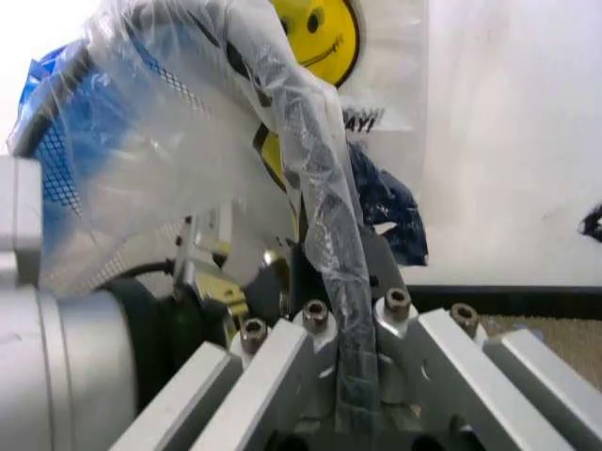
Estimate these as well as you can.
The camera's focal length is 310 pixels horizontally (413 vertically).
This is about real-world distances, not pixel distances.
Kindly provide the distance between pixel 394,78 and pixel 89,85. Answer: roughly 32.1 cm
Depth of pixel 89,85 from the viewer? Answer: roughly 14.6 cm
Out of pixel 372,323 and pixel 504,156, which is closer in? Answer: pixel 372,323
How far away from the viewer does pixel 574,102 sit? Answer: roughly 36.7 cm
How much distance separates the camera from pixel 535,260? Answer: roughly 47.1 cm
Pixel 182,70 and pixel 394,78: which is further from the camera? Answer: pixel 394,78
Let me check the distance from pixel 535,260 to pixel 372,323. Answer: roughly 51.4 cm
